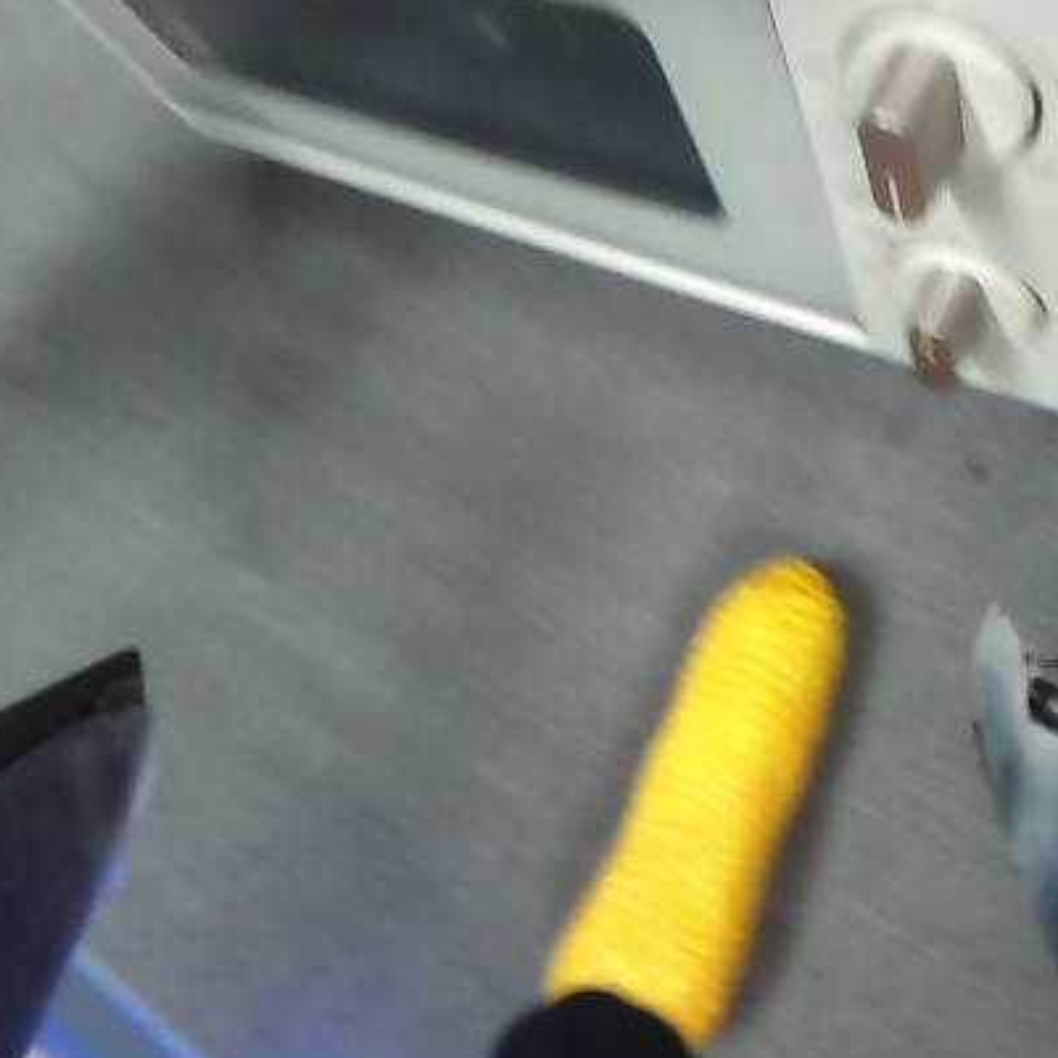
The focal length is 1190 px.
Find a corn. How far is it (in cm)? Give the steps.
Pixel: (726, 790)
Edges: (632, 1001), (801, 558)
Span in pixels = √((801 − 632)² + (1001 − 558)²) = 474 px
True span ≈ 12.2 cm
Depth = focal length × true span ÷ span in pixels = 1190 × 12.2 ÷ 474 = 30.6 cm
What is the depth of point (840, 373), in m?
0.36
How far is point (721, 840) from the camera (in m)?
0.30
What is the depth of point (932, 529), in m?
0.33
